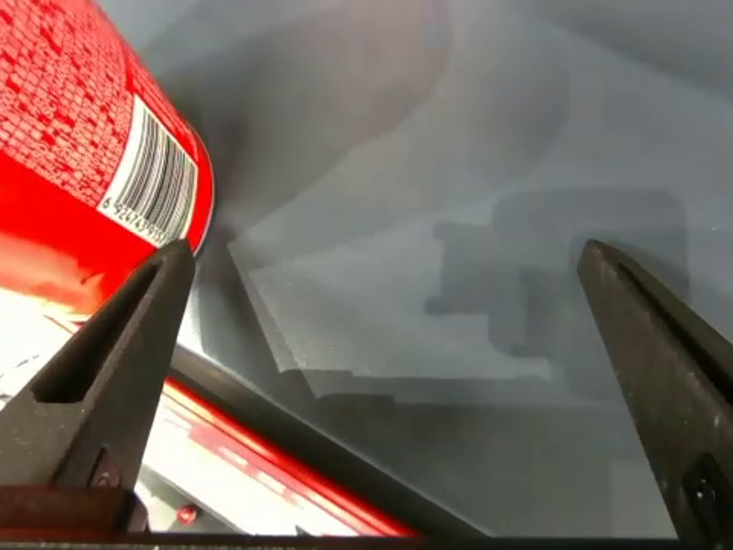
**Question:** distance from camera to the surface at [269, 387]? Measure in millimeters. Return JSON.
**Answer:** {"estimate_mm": 137}

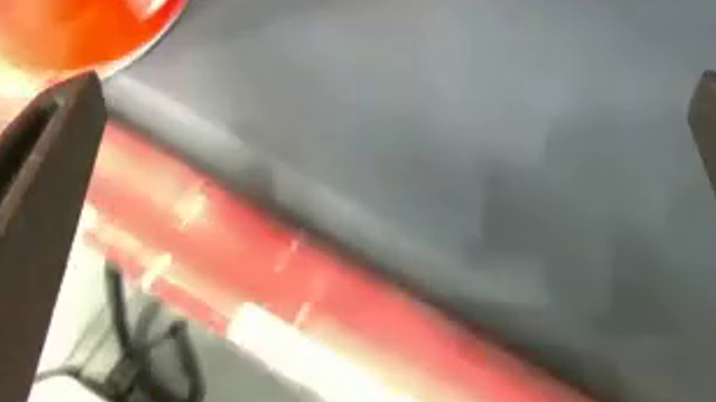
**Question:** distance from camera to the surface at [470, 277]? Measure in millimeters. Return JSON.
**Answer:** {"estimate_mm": 177}

